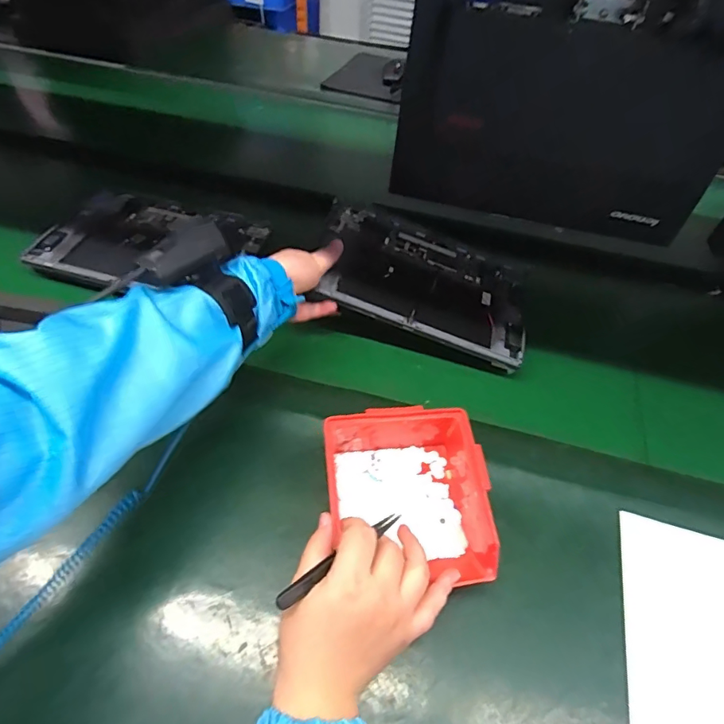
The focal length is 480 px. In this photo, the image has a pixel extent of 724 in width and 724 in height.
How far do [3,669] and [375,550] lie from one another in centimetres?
27.6

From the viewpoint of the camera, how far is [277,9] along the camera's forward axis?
2.344 metres

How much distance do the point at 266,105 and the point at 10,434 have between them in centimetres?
78.4

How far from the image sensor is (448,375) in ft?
1.686

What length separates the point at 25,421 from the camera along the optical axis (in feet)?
0.895

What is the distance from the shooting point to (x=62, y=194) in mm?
706

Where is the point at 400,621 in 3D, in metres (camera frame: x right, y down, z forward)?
(0.025, 0.168, 0.310)

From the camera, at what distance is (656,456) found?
1.499ft

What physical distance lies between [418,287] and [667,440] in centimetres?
29.4

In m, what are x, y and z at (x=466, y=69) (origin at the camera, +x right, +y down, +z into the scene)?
(0.111, -0.311, 0.508)

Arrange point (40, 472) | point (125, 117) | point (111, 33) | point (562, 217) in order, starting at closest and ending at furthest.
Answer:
1. point (40, 472)
2. point (562, 217)
3. point (125, 117)
4. point (111, 33)

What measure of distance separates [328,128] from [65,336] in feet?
2.219

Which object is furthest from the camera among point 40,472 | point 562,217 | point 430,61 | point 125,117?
point 125,117

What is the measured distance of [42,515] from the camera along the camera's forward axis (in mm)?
279

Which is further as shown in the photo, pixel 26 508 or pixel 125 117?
pixel 125 117

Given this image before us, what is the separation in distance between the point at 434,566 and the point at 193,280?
0.995ft

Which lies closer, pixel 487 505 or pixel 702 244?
pixel 487 505

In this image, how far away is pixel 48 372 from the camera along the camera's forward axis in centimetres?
27.1

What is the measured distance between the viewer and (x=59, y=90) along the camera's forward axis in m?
0.871

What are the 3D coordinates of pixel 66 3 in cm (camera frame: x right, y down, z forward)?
(-59.8, -72.5, 96.7)

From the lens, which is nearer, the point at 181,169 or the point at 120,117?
the point at 181,169

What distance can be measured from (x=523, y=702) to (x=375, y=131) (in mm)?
797

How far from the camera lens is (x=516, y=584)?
1.314 ft
